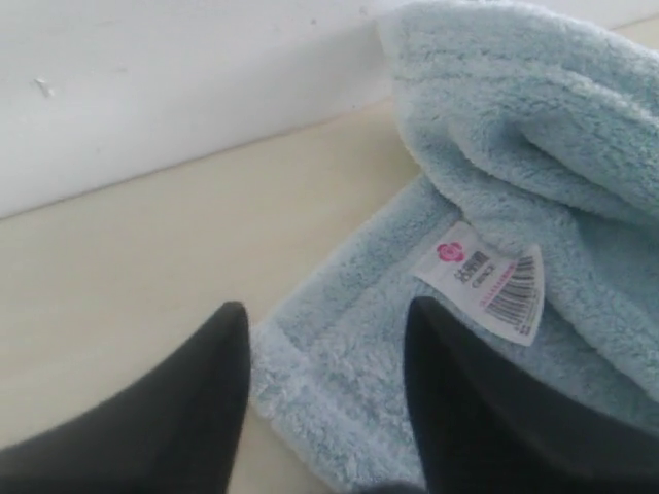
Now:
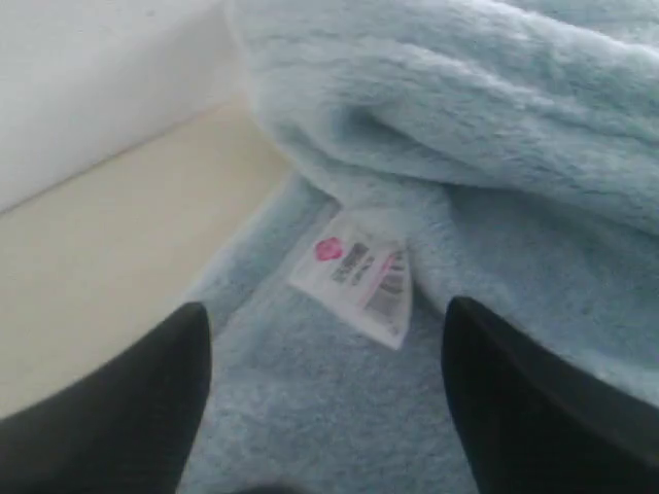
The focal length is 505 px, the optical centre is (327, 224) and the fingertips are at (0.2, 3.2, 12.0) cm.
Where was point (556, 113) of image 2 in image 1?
out of view
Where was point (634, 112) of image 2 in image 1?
out of view
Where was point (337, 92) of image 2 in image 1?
[499, 104]
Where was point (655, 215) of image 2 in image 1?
out of view
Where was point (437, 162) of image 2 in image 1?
[573, 185]
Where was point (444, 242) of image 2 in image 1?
[576, 258]
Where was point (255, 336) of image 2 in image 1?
[386, 313]
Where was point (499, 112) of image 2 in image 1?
[649, 144]
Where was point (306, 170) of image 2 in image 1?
[436, 178]
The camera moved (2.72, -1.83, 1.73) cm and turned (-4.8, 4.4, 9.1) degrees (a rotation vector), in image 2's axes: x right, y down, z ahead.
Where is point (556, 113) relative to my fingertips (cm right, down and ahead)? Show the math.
Same point in image 1: out of view, so can't triangulate
Depth by eye ≈ 11.7 cm
Right of the camera = (x - centre x) · depth / focal length = (556 - 327) · 11.7 / 505 = 5.3 cm
Down from the camera = (y - centre y) · depth / focal length = (113 - 224) · 11.7 / 505 = -2.6 cm
From the fingertips = (right, down, depth) - fingertips = (5.3, -2.6, 11.7) - (0.2, 3.2, 12.0) = (5.1, -5.8, -0.3) cm
Between the fingers? no
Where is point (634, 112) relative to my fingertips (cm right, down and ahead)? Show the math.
Same point in image 1: out of view, so can't triangulate
Depth by eye ≈ 11.7 cm
Right of the camera = (x - centre x) · depth / focal length = (634 - 327) · 11.7 / 505 = 7.1 cm
Down from the camera = (y - centre y) · depth / focal length = (112 - 224) · 11.7 / 505 = -2.6 cm
From the fingertips = (right, down, depth) - fingertips = (7.1, -2.6, 11.7) - (0.2, 3.2, 12.0) = (6.9, -5.8, -0.3) cm
Between the fingers? no
